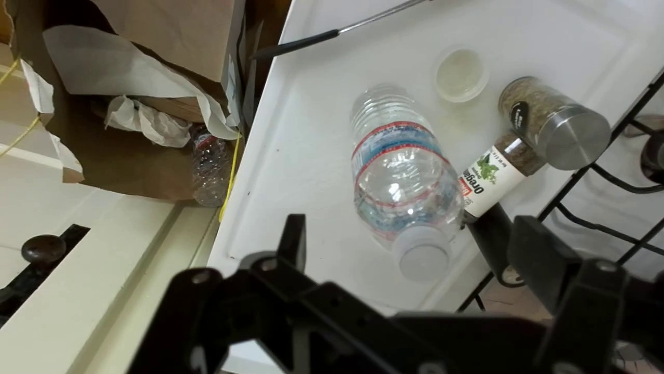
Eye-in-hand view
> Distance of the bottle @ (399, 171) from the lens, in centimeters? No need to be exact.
21
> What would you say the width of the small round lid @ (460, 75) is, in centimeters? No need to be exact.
4
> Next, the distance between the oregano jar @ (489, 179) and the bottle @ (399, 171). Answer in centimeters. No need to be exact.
17
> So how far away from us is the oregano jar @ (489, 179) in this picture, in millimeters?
341
